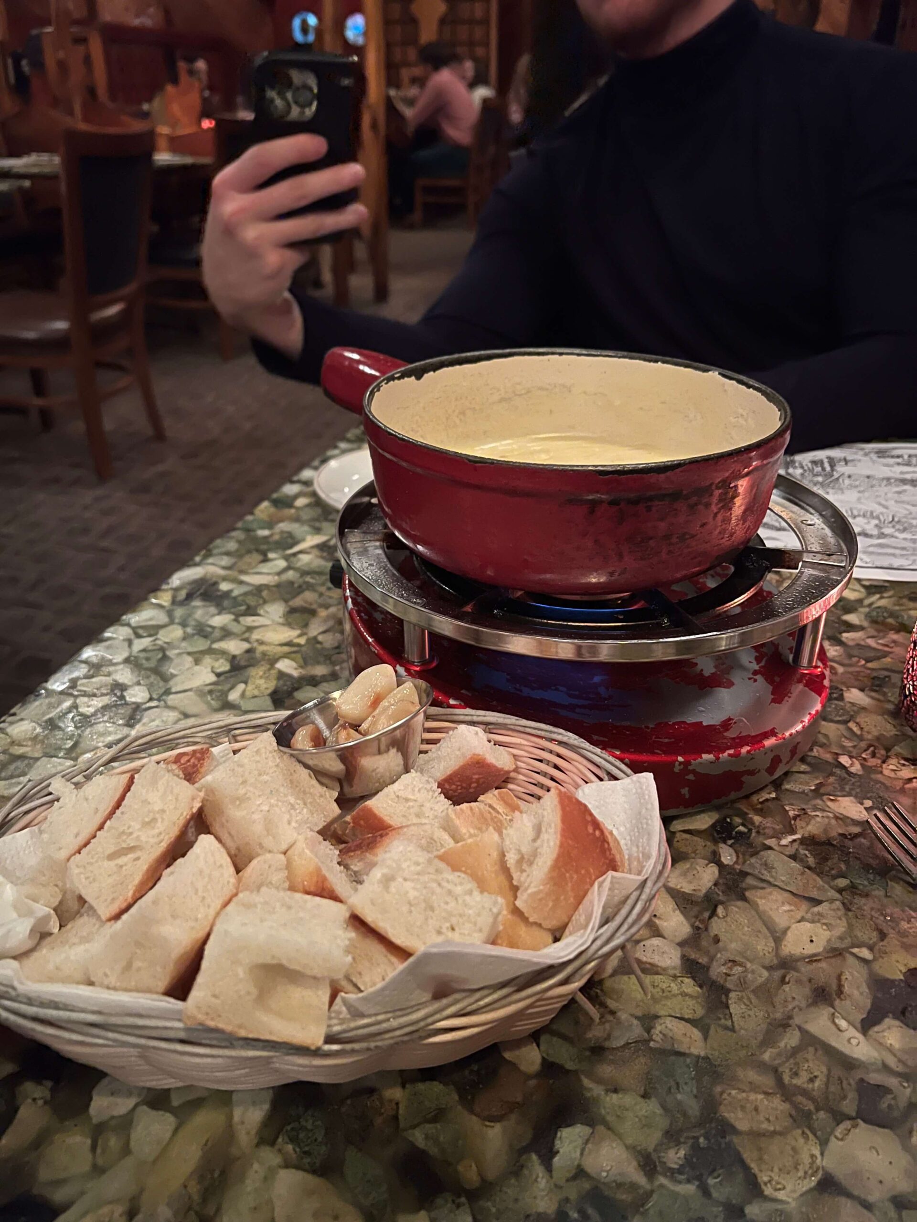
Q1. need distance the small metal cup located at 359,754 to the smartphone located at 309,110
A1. 50.4 centimeters.

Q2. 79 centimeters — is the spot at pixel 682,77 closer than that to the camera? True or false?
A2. False.

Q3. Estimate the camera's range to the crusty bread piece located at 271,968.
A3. 41.0 centimeters.

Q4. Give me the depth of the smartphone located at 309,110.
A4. 79.6 centimeters.

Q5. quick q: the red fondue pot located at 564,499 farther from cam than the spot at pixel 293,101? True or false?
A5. False.

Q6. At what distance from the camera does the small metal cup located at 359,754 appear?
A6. 50.8 centimeters.

